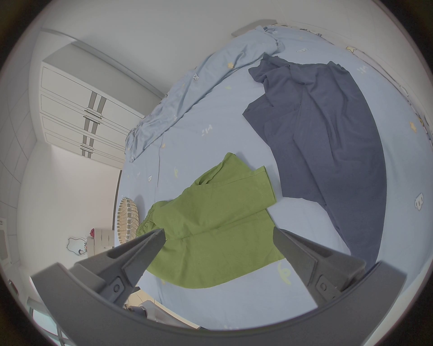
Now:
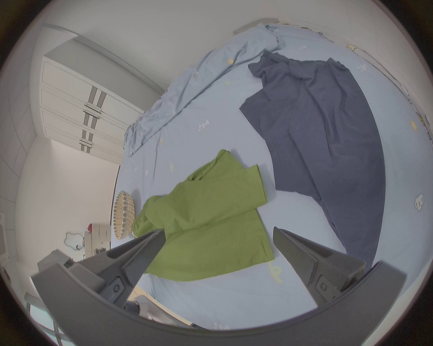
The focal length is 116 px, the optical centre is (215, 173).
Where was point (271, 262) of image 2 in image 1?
[280, 265]
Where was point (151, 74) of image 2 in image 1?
[150, 79]
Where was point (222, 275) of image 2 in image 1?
[231, 279]
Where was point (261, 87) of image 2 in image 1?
[263, 92]
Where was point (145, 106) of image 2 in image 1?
[146, 111]
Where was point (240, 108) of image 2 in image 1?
[243, 114]
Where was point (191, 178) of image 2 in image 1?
[198, 182]
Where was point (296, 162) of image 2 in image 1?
[301, 169]
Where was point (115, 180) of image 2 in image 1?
[116, 184]
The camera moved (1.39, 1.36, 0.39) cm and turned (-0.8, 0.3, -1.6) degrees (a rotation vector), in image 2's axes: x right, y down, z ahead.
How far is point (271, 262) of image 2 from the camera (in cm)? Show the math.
Same point in image 1: (280, 265)
Lens distortion: too large to triangulate
Depth ≈ 17.4 cm
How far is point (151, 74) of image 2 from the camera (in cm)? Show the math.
Same point in image 1: (150, 79)
Lens distortion: too large to triangulate
Depth ≈ 108.4 cm
